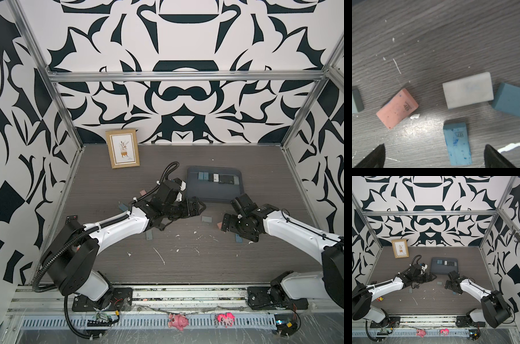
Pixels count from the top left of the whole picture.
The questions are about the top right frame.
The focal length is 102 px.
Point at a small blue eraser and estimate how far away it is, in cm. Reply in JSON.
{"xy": [458, 144], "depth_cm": 11.1}
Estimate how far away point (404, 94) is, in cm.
10.7
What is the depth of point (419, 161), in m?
0.136
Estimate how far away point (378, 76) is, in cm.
11.7
